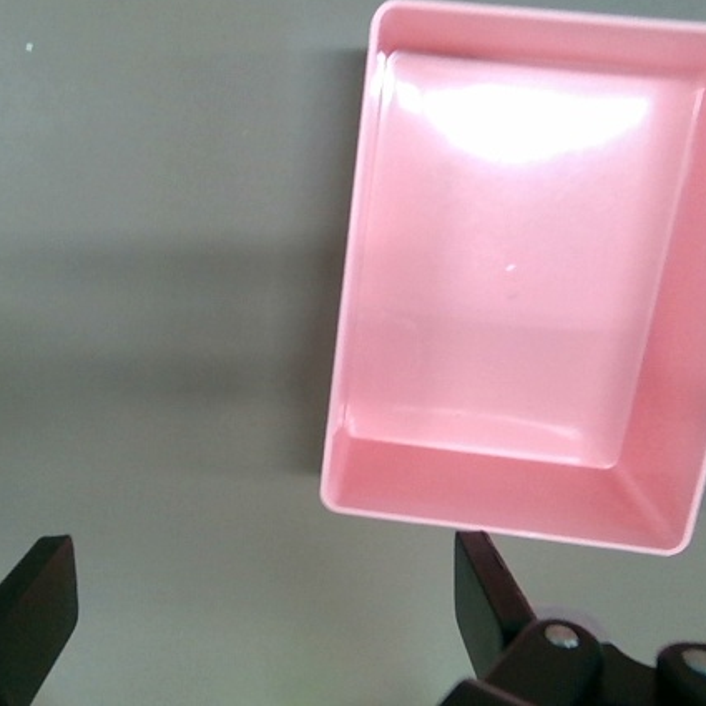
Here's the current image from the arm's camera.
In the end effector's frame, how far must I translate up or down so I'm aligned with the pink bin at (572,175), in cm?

up 12.1 centimeters

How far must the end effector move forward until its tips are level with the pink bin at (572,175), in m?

0.309 meters

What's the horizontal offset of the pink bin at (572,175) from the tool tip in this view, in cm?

right 20.3 centimeters

